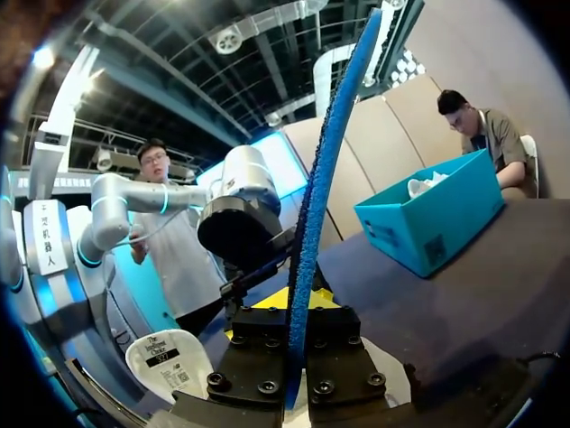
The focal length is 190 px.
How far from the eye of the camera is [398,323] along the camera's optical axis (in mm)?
200

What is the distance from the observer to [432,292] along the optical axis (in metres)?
0.208

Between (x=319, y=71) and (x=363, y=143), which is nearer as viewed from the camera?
(x=363, y=143)

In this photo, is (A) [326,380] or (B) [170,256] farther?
(B) [170,256]

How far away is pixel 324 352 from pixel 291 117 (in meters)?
6.278

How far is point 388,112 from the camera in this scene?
1.918 meters

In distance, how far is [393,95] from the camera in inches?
71.52

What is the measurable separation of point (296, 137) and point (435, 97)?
191.9 cm

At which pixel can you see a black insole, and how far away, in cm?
(325,177), 6.2 cm

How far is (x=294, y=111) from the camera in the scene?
538.3 cm

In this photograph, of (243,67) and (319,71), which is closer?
(243,67)

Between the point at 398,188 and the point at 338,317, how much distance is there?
64.2cm

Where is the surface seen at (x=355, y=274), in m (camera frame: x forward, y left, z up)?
(0.443, -0.179, -0.153)

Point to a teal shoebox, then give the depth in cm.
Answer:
(428, 218), 24.5 cm

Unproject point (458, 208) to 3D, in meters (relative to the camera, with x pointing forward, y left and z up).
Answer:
(0.234, -0.309, 0.013)

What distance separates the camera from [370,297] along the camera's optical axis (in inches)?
12.11

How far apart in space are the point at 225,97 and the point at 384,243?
5265 mm

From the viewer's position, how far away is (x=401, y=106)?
180.7cm

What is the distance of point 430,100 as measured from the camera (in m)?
1.541
